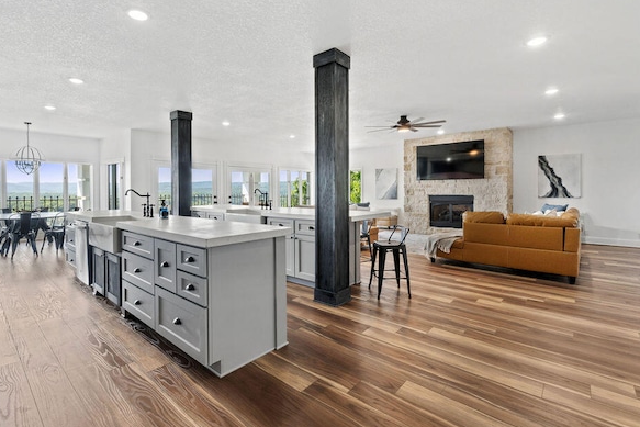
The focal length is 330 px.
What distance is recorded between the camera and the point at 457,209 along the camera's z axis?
8615 mm

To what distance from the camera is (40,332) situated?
8.68 ft

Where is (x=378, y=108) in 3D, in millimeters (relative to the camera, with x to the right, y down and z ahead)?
(990, -1817, 5785)

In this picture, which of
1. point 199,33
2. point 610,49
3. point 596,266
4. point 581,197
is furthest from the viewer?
point 581,197

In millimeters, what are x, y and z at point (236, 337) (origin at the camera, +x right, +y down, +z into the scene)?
(-548, 808, 2171)

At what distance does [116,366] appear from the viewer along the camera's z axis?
7.08ft

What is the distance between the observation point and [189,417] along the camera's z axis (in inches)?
66.6

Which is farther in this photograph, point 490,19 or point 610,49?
point 610,49

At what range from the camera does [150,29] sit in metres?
2.85

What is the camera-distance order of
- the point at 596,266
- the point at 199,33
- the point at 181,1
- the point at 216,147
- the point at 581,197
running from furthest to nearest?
the point at 216,147 > the point at 581,197 > the point at 596,266 > the point at 199,33 > the point at 181,1

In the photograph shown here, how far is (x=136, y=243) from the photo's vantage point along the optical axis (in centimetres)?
272

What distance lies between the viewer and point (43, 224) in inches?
241

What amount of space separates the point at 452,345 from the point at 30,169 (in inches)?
370

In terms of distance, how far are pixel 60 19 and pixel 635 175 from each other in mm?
9620

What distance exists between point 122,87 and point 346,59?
3096 millimetres

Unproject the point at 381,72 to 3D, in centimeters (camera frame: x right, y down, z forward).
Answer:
(74, -170, 407)

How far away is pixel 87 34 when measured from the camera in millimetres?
2911

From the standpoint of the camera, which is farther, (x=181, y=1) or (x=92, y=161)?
(x=92, y=161)

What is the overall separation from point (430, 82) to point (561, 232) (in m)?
2.51

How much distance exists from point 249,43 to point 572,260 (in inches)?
176

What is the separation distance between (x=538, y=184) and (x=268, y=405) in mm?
8258

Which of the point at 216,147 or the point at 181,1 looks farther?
the point at 216,147

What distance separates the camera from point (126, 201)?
25.1 feet
